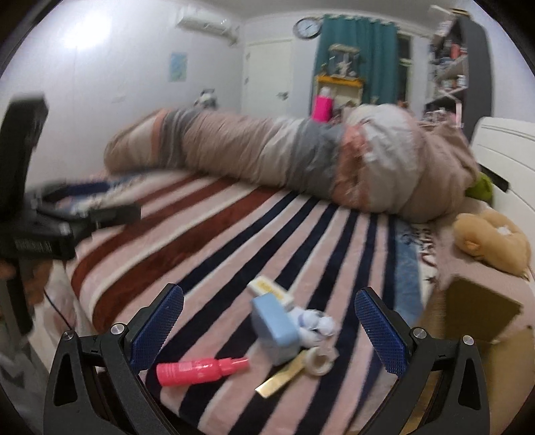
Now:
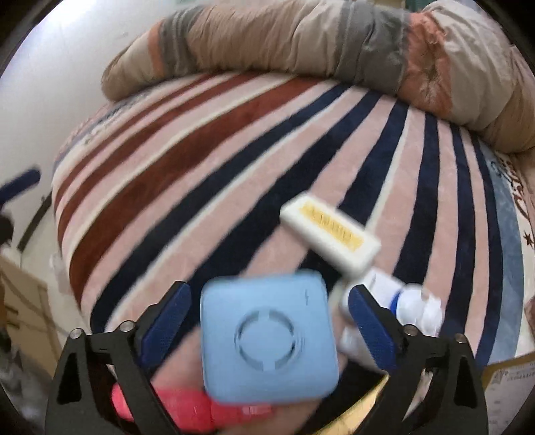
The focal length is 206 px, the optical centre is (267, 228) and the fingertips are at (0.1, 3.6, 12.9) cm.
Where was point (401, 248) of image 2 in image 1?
[310, 297]
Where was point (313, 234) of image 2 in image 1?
[261, 294]
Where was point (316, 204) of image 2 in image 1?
[264, 280]
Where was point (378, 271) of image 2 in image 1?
[296, 306]
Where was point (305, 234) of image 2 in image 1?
[257, 294]
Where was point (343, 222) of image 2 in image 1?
[276, 289]
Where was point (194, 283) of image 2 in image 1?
[201, 313]
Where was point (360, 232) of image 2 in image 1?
[284, 293]
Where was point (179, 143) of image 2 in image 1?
[182, 235]
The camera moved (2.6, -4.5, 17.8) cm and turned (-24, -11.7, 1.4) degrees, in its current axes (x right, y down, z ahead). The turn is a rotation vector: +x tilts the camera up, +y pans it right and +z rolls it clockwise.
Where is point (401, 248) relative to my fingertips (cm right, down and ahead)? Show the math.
In image 1: (310, 297)
Lens distortion: too large to triangulate
Depth by eye ≈ 15.4 cm
Right of the camera ≈ 11.9 cm
Down from the camera ≈ 1.8 cm
Offset = (right, down, depth) - fingertips = (11.9, 1.8, 15.4) - (0.1, 3.6, 12.9) = (11.8, -1.8, 2.5) cm
Would closing now pinch that exact spot? no
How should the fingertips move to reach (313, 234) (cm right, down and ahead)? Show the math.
In image 1: (261, 294)
Lens distortion: too large to triangulate
Depth by eye ≈ 15.0 cm
Right of the camera = (x - centre x) * depth / focal length = (313 - 267) * 15.0 / 206 = 3.3 cm
Down from the camera = (y - centre y) * depth / focal length = (234 - 228) * 15.0 / 206 = 0.4 cm
Offset = (right, down, depth) - fingertips = (3.3, 0.4, 15.0) - (0.1, 3.6, 12.9) = (3.2, -3.2, 2.1) cm
Would closing now pinch that exact spot? no
